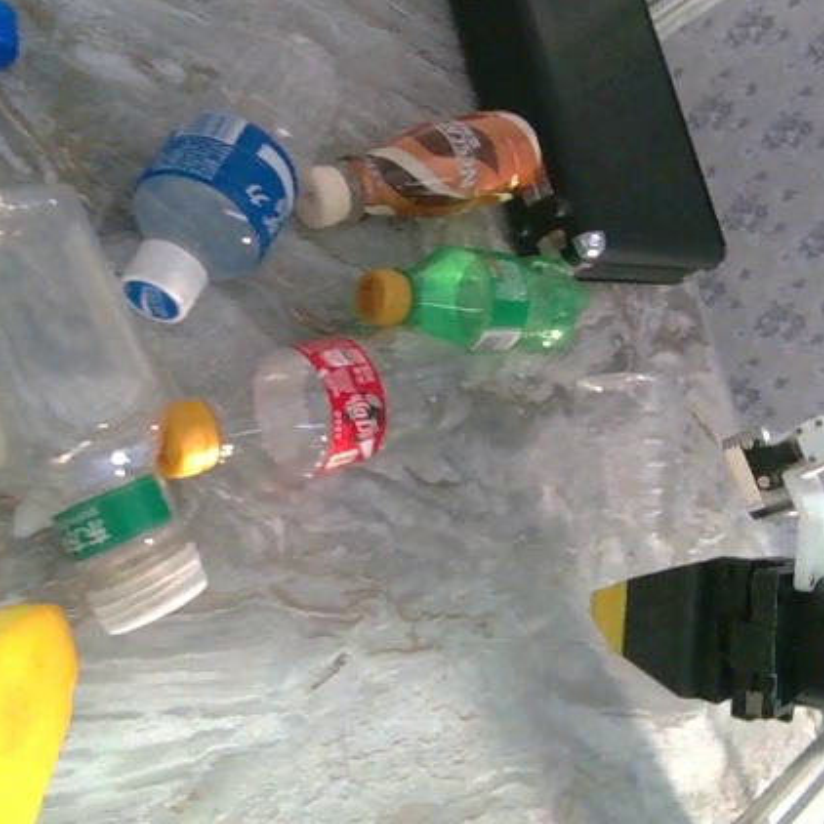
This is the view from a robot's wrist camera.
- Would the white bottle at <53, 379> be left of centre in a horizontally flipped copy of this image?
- no
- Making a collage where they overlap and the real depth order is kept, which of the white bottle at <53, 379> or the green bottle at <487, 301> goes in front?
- the white bottle
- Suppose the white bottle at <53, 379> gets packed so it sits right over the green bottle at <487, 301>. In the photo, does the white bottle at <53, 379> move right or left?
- right
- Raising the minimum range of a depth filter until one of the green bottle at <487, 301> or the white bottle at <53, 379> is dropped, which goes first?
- the white bottle
